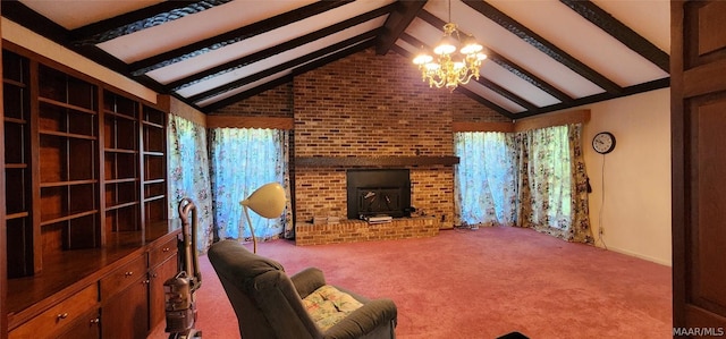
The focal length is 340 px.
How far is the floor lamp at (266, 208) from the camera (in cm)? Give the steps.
Endpoints: (277, 182), (256, 253)
Physical size ≈ 42.3 cm
Apparent size = sqrt((277 - 256)^2 + (253 - 182)^2) = 74 px
Distance from the camera = focal length * physical size / apparent size = 340 * 42.3 / 74 = 194.4 cm
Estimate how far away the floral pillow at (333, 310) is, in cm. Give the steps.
Endpoints: (312, 320), (350, 294)
Physical size ≈ 28.5 cm
Apparent size = sqrt((350 - 312)^2 + (320 - 294)^2) = 46 px
Distance from the camera = focal length * physical size / apparent size = 340 * 28.5 / 46 = 210.7 cm
